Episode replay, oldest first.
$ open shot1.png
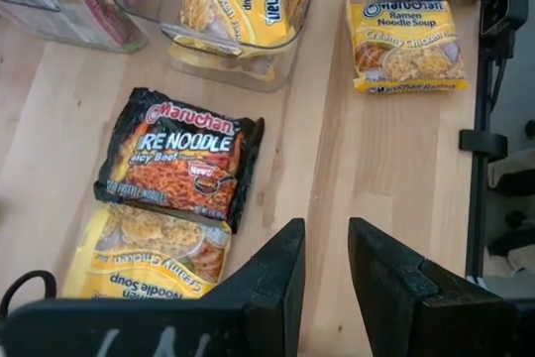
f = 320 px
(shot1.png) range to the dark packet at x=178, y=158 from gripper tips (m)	0.25
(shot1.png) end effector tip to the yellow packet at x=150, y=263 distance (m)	0.25
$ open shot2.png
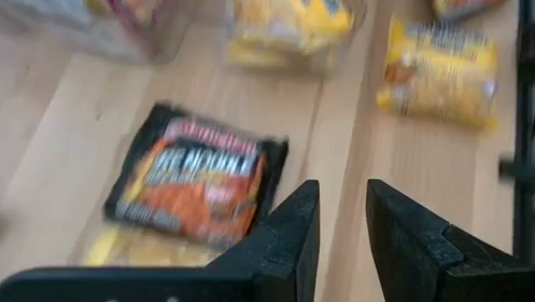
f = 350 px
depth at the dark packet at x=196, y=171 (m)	0.33
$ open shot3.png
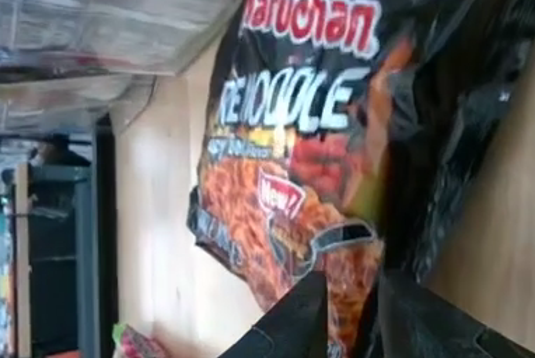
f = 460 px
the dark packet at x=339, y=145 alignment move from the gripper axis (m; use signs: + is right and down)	(0.00, -0.03)
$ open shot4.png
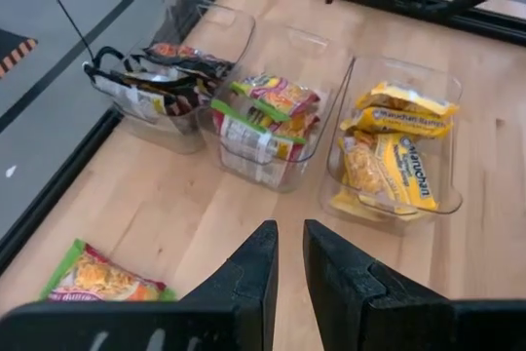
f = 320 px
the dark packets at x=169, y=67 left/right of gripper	left
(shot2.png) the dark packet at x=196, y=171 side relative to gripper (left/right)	left
